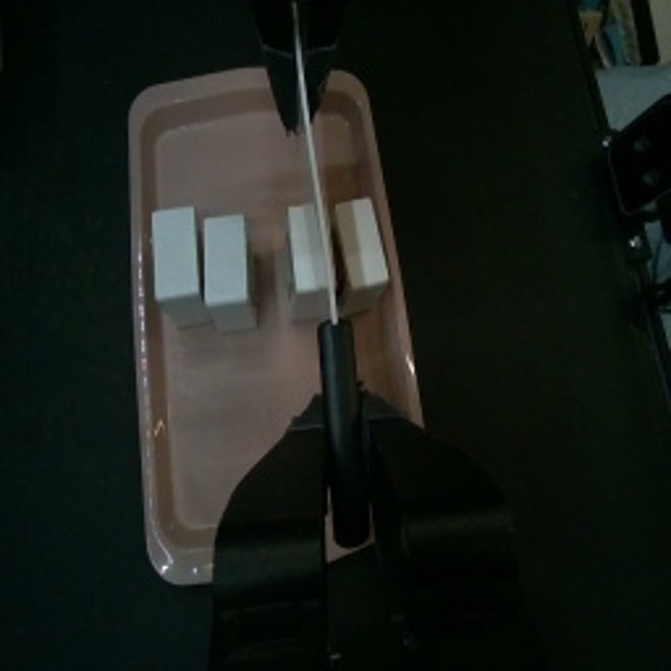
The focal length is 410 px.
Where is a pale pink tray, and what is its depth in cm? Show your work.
Location: (210, 402)
Edge pixels: (134, 331), (288, 322)
Span in pixels = sqrt((288 - 134)**2 + (331 - 322)**2) = 154 px
Physical span ~ 8.0 cm
Depth = focal length * physical span / span in pixels = 410 * 8.0 / 154 = 21.3 cm
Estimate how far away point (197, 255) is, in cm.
19.4
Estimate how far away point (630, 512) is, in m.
0.221
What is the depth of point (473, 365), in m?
0.228
